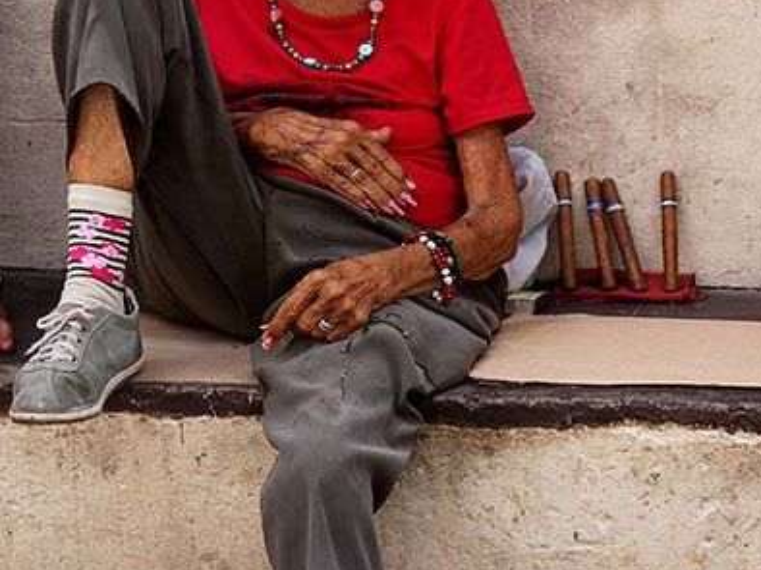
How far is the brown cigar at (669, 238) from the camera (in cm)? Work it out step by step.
Endpoints: (668, 170), (670, 292)
Actual span ≈ 23.2 cm
Span in the image = √((670 − 668)² + (292 − 170)²) = 122 px
Focal length ≈ 2240 px
Distance from the camera = focal length × actual span ÷ span in the image = 2240 × 23.2 ÷ 122 = 426.0 cm
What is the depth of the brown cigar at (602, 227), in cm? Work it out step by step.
Endpoints: (590, 177), (610, 290)
Actual span ≈ 22.0 cm
Span in the image = √((610 − 590)² + (290 − 177)²) = 115 px
Distance from the camera = focal length × actual span ÷ span in the image = 2240 × 22.0 ÷ 115 = 428.5 cm
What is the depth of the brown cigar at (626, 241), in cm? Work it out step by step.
Endpoints: (605, 179), (639, 291)
Actual span ≈ 22.6 cm
Span in the image = √((639 − 605)² + (291 − 179)²) = 117 px
Distance from the camera = focal length × actual span ÷ span in the image = 2240 × 22.6 ÷ 117 = 432.7 cm
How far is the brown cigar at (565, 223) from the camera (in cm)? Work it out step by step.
Endpoints: (561, 170), (570, 291)
Actual span ≈ 23.4 cm
Span in the image = √((570 − 561)² + (291 − 170)²) = 121 px
Distance from the camera = focal length × actual span ÷ span in the image = 2240 × 23.4 ÷ 121 = 433.2 cm
